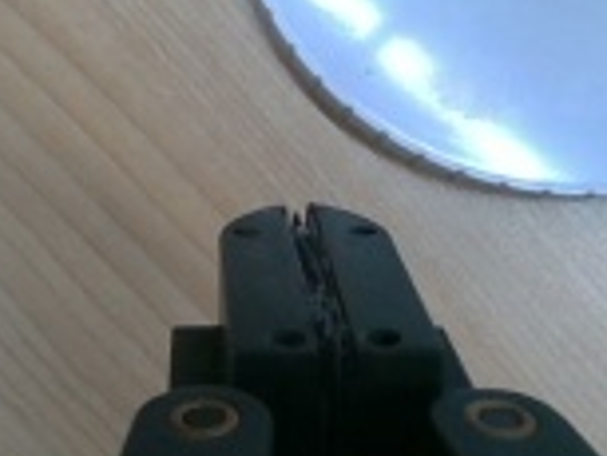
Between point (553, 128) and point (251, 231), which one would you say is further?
point (553, 128)

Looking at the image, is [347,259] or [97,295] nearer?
[347,259]

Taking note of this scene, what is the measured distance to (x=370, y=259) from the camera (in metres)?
0.100

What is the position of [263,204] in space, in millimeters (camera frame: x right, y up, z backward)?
(-11, 6, -220)

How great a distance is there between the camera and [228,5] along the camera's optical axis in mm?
219

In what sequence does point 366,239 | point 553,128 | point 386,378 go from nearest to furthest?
1. point 386,378
2. point 366,239
3. point 553,128

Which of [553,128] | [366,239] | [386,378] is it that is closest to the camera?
[386,378]

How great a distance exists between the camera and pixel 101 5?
0.719 ft

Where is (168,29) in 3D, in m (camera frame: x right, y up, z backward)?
(-0.035, 0.051, -0.219)

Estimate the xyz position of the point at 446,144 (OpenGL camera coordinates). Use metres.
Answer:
(0.033, 0.019, -0.205)

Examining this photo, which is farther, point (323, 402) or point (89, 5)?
point (89, 5)

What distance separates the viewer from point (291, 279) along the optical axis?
9.5 centimetres

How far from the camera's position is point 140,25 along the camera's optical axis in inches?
8.63

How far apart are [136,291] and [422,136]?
3.21 inches

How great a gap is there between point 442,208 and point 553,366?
0.048 metres

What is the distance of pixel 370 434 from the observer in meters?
0.082

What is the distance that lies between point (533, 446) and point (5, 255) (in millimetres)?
179

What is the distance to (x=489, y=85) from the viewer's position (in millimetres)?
207

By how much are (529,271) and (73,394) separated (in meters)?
0.120

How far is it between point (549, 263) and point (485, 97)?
0.150 feet

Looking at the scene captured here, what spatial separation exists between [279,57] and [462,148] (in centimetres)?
5.1

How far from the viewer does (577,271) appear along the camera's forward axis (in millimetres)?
220

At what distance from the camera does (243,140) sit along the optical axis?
0.721ft
